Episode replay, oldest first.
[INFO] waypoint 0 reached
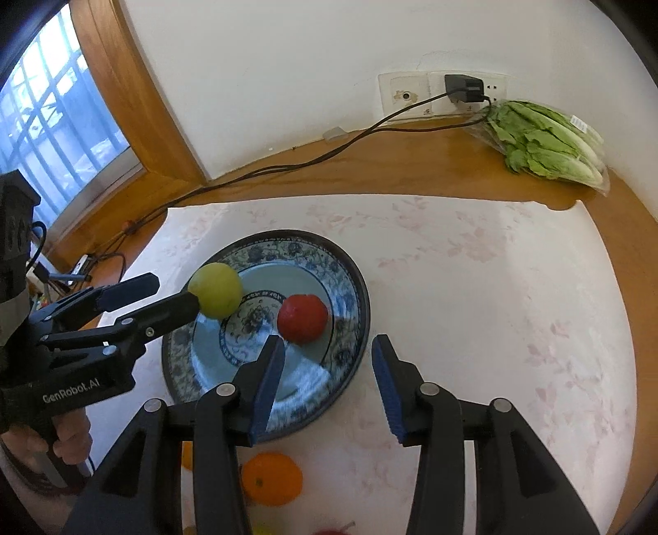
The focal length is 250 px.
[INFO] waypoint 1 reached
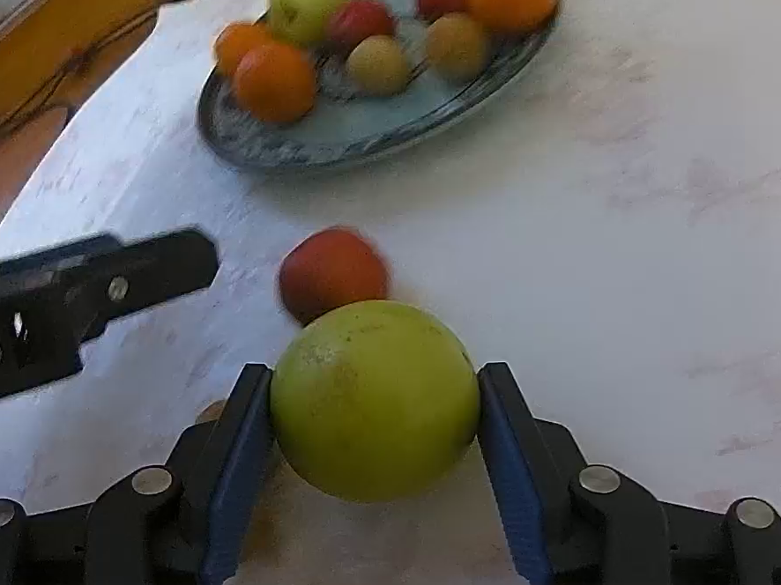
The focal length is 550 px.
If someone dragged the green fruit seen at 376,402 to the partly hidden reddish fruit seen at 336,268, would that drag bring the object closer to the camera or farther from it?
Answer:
Farther.
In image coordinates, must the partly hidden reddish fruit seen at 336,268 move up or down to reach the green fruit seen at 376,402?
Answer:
Down.
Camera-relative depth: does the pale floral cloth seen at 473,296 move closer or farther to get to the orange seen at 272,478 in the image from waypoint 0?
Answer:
Closer.
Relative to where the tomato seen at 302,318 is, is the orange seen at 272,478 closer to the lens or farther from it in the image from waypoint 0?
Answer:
Closer.
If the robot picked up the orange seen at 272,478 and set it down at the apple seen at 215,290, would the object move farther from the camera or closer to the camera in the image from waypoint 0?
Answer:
Farther.
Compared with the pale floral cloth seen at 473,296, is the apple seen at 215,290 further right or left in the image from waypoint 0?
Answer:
Left.
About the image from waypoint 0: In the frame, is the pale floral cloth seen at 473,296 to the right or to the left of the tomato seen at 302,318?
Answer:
Right.
